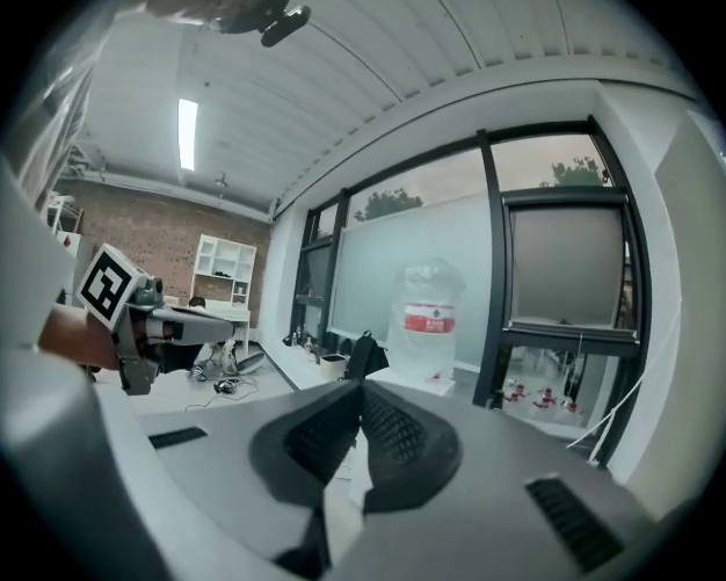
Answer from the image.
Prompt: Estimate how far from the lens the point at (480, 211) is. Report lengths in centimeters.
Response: 102.6 cm.

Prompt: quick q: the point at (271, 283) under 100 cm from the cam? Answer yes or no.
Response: No.

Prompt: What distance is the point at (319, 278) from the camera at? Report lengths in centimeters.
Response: 236.4 cm.

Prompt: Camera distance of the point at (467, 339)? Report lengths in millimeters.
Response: 1015 mm.

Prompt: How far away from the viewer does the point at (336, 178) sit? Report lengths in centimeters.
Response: 196.0 cm.

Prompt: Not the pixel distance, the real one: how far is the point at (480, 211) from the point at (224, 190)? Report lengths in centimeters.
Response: 373.4 cm.

